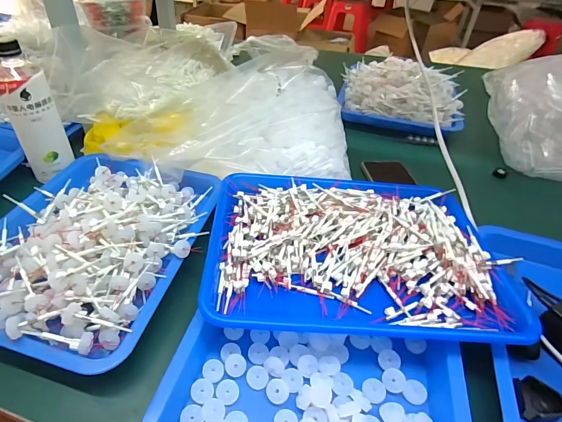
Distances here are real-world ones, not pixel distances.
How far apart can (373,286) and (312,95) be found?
1.137 ft

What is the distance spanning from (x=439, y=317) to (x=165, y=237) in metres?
0.326

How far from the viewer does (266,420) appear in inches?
12.36

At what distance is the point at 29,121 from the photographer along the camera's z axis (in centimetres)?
46.3

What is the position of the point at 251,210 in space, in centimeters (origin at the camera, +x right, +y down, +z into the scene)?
(-4.0, 0.0, 44.8)

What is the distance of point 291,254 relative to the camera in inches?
15.81

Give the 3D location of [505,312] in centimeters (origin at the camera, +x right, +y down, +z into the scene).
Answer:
(22.9, 10.5, 37.9)

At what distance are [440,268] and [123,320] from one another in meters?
0.354

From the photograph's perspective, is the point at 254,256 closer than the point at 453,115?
Yes

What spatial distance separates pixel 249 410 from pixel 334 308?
129 mm

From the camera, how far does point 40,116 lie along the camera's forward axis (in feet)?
1.556

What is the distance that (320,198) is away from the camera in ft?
1.552

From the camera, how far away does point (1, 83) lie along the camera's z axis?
1.408 feet

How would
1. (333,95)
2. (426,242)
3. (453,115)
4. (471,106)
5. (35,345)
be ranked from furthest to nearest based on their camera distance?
1. (471,106)
2. (453,115)
3. (333,95)
4. (426,242)
5. (35,345)

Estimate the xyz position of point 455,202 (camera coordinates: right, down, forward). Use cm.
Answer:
(23.7, -1.1, 50.1)

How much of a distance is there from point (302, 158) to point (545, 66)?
0.633m

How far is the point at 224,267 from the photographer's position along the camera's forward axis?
38.7 centimetres

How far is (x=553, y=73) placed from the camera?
2.465ft

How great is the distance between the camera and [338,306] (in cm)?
37.1

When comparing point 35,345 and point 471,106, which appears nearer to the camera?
point 35,345

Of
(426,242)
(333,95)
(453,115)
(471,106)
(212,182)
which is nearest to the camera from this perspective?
(426,242)

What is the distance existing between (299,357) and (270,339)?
0.038 meters
